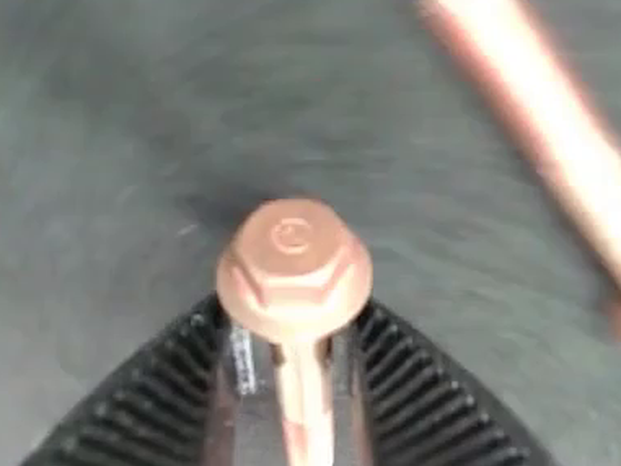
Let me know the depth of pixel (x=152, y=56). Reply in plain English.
Pixel (x=152, y=56) is at a depth of 10.5 cm.
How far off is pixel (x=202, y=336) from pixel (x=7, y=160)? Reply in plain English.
The vector from pixel (x=7, y=160) to pixel (x=202, y=336) has a length of 4.4 cm.
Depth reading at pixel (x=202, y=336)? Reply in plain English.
The camera sees pixel (x=202, y=336) at a depth of 11.3 cm.
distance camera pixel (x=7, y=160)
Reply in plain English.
The photo places pixel (x=7, y=160) at a depth of 12.3 cm.
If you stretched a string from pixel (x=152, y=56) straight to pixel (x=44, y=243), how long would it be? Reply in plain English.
The real-world distance between pixel (x=152, y=56) and pixel (x=44, y=243) is approximately 4.6 cm.
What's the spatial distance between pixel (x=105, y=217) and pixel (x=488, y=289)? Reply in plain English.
The 3D distance between pixel (x=105, y=217) and pixel (x=488, y=289) comes to 6.6 cm.
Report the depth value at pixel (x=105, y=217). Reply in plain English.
Pixel (x=105, y=217) sits 12.8 cm from the camera.
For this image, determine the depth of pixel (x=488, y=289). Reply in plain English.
The photo places pixel (x=488, y=289) at a depth of 12.6 cm.
